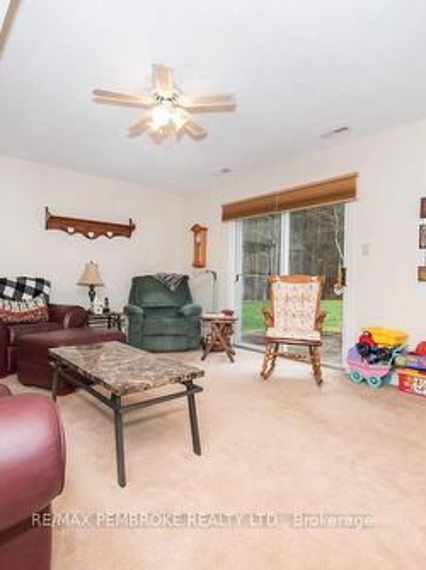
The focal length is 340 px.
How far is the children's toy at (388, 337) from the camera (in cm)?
299.0
